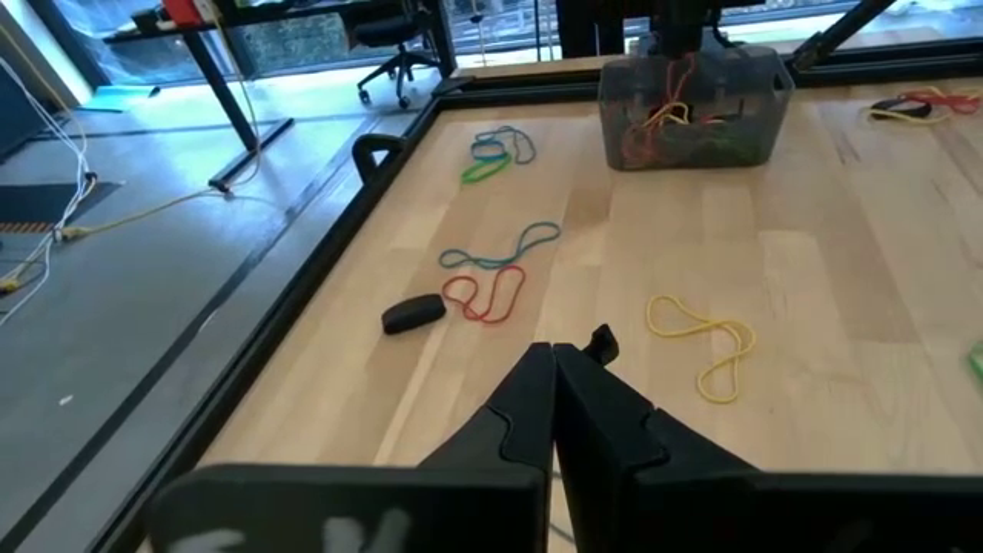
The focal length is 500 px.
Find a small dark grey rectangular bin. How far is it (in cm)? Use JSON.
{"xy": [731, 86], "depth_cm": 60.3}
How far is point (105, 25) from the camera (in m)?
3.792
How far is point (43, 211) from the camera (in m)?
2.921
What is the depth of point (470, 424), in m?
0.069
